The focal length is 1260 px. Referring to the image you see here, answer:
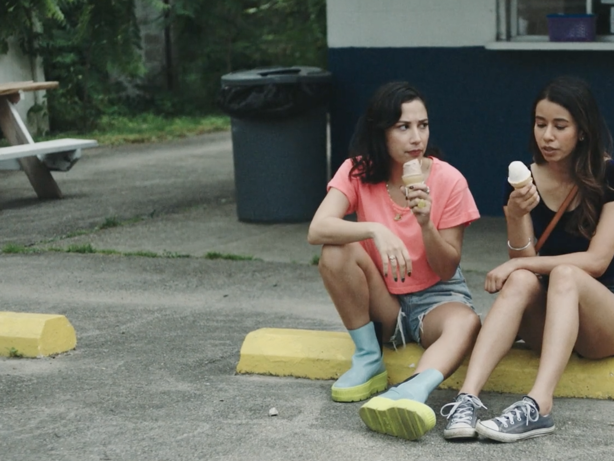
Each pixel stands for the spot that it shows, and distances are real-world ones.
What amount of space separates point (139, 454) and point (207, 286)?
3030mm

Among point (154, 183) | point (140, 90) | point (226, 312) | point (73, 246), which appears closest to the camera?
point (226, 312)

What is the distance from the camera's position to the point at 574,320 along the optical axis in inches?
162

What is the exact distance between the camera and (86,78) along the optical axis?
17.8 metres

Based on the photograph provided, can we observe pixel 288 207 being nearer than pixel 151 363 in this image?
No

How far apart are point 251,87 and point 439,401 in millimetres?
4866

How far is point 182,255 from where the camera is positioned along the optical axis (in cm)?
805

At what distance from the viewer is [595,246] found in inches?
168

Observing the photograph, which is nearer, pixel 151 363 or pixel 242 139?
pixel 151 363

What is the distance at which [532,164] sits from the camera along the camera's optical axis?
4527 mm

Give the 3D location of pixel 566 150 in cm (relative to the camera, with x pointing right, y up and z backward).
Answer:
(89, 28, -427)

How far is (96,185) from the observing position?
11879 mm

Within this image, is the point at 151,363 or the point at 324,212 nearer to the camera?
the point at 324,212

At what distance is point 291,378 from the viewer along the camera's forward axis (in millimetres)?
5010

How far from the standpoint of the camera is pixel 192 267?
25.2ft

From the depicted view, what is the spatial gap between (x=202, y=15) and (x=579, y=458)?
16964 millimetres

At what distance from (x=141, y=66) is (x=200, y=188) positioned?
185 centimetres

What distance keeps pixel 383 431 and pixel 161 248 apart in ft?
14.5

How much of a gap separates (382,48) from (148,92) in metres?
12.1

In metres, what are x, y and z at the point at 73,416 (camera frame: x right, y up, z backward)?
(-0.83, -0.67, -4.59)

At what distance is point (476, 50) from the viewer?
9.01m

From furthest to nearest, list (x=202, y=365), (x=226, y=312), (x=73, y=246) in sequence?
(x=73, y=246) > (x=226, y=312) > (x=202, y=365)

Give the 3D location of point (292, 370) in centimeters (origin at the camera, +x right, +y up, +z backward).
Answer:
(-6, -55, -500)
